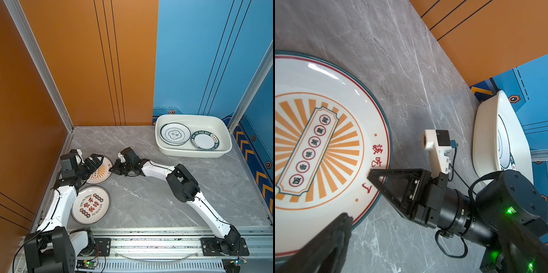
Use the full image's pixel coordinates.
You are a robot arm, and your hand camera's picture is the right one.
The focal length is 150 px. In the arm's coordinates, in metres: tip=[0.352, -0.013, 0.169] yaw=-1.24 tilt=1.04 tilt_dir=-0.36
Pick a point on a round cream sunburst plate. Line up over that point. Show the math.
Round cream sunburst plate: pixel (302, 146)
Spot straight below the gripper: (333, 199)
Gap right in the picture: about -0.042 m
Gap up in the picture: about 0.060 m
Picture right, in the arm's axes = (cos(yaw), sin(yaw)) = (cos(-1.24), sin(-1.24)) = (0.325, -0.946)
Picture up, in the arm's axes = (-sin(yaw), cos(yaw)) = (0.946, 0.325)
Move = gap right * picture right + gap up * picture up = -0.042 * (0.325, -0.946) + 0.060 * (0.946, 0.325) = (0.043, 0.059) m
Target = tip + move = (0.352, -0.013) + (0.043, 0.059) = (0.395, 0.046) m
Distance to move = sqrt(0.043^2 + 0.059^2) = 0.073 m
Lined up to begin with (within 0.02 m)? 0.073 >= 0.02, so no
